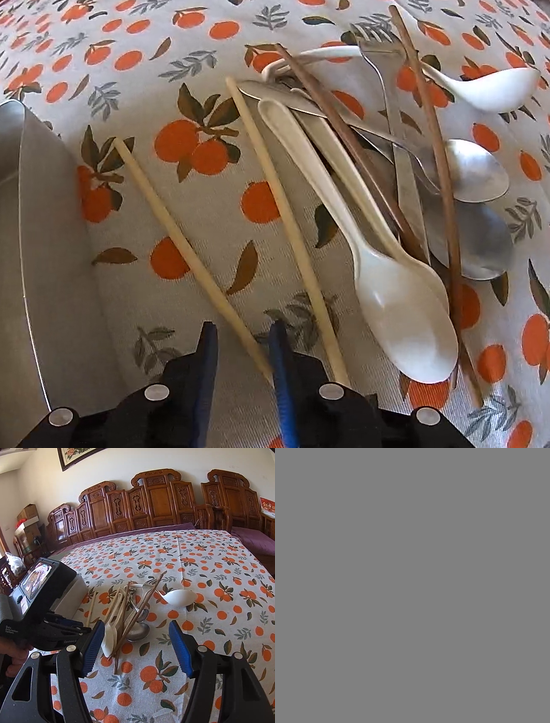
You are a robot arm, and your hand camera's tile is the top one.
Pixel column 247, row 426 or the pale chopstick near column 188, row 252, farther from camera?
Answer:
The pale chopstick near column 188, row 252
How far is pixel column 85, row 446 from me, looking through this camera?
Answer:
5.3 centimetres
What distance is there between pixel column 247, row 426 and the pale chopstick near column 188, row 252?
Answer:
8.2 centimetres
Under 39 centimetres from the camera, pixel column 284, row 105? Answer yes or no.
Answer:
Yes
